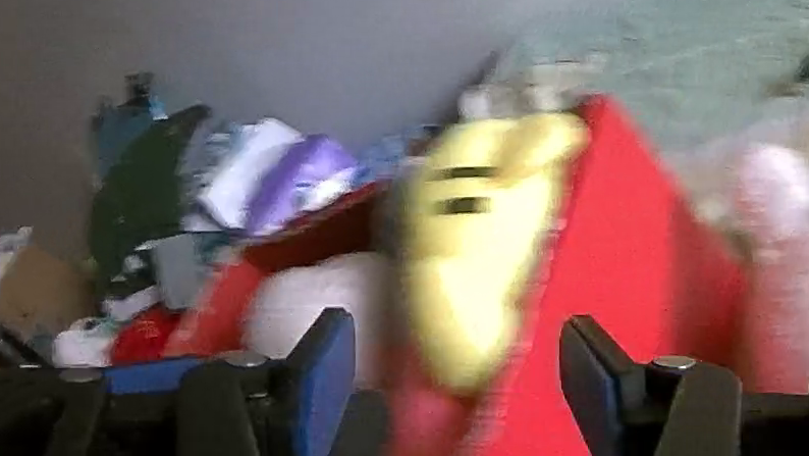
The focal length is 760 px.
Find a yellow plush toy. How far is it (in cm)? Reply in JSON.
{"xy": [488, 185], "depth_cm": 25.0}
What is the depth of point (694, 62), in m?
0.522
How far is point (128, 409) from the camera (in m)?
0.084
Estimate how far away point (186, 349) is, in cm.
42.7
